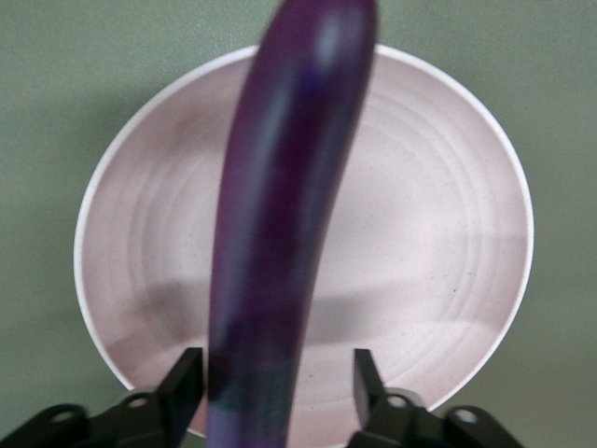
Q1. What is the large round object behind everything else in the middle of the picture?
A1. It is a pale pink plate with a lighter rim.

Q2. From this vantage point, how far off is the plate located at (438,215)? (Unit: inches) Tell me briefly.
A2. 6.6 in from the camera.

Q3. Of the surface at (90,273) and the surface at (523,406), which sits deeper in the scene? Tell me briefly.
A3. Probably the surface at (523,406).

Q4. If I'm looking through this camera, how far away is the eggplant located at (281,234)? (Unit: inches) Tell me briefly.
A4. The eggplant located at (281,234) sits about 4.7 in away.

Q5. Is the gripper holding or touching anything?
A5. The eggplant is between the open gripper fingers, but it doesn't look firmly gripped, and it's unclear whether the left finger touches it.

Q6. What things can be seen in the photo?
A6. An eggplant, a plate and black gripper fingers.

